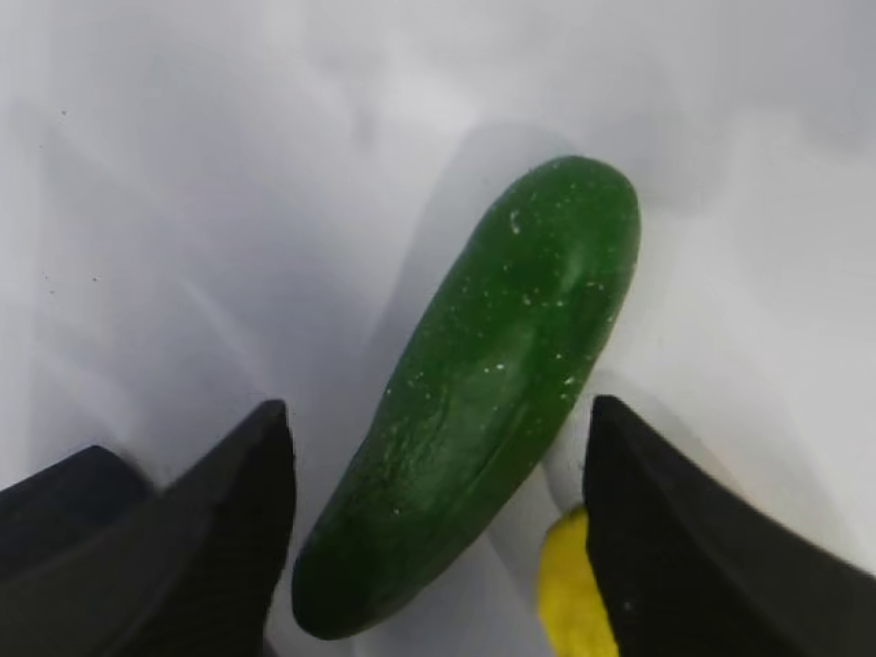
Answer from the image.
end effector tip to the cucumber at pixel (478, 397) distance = 2.8 centimeters
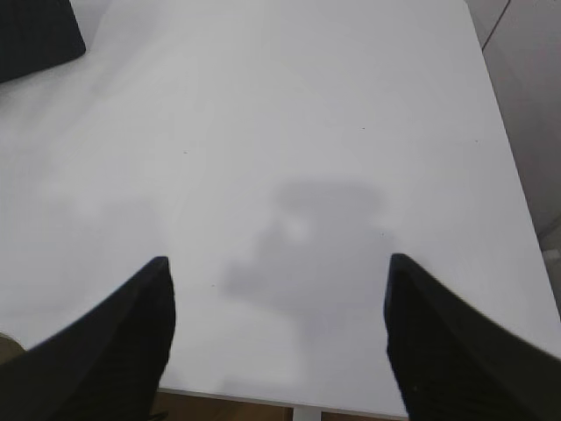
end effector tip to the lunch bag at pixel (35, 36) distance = 44.8 centimeters
